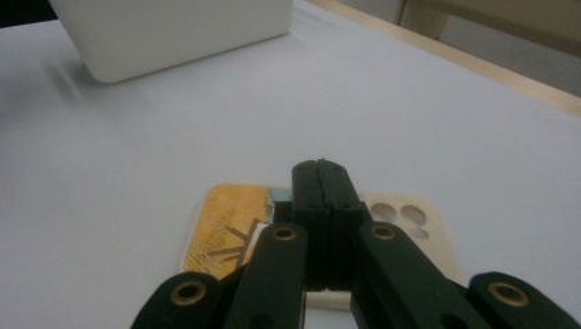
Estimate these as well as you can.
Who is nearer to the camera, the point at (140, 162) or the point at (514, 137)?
point at (140, 162)

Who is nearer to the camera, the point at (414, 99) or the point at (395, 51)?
point at (414, 99)

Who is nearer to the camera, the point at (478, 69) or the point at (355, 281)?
point at (355, 281)

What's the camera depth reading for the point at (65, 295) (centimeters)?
17.5

